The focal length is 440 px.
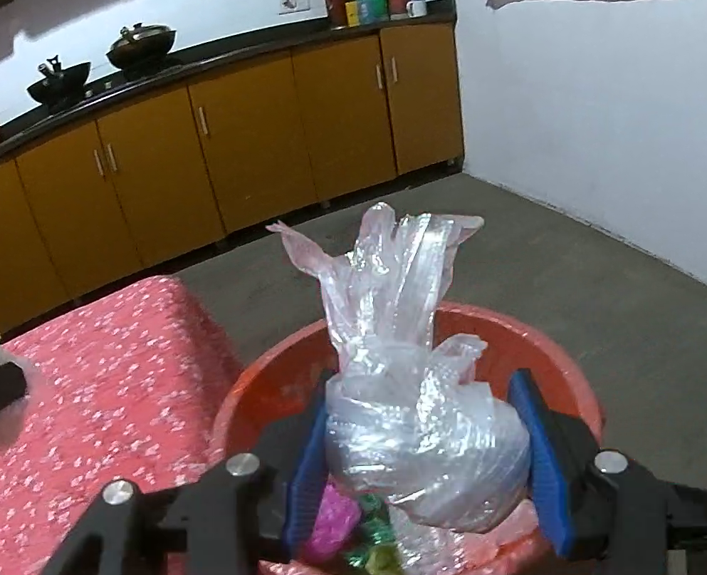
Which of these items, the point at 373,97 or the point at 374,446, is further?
the point at 373,97

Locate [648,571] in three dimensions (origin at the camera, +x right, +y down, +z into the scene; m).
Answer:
(0.041, 0.043, 0.044)

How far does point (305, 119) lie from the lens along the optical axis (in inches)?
65.32

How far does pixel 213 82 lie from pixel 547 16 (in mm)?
1223

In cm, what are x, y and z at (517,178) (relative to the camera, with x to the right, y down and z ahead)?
(67.7, -45.7, 169.7)

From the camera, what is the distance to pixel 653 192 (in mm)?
1088

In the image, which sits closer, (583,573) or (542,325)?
(583,573)

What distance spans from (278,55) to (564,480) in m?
1.730

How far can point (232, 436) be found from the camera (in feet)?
1.015

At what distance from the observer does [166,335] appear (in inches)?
17.23

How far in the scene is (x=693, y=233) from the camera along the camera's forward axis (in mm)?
993

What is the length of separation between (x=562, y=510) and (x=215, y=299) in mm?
1524

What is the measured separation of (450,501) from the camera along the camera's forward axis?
91 millimetres

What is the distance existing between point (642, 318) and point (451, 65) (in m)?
1.386

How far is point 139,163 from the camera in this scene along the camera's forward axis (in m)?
1.485

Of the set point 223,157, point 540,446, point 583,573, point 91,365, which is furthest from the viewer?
point 223,157

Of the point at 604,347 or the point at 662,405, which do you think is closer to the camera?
the point at 662,405

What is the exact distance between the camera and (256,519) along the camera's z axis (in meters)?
0.070

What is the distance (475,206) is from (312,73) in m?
0.848

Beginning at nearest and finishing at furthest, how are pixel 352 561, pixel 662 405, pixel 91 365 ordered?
pixel 352 561 < pixel 91 365 < pixel 662 405

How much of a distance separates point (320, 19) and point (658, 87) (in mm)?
1672

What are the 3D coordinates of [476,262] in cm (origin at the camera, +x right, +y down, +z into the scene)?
(39.4, -8.0, 136.7)

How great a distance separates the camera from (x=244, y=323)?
1346 mm
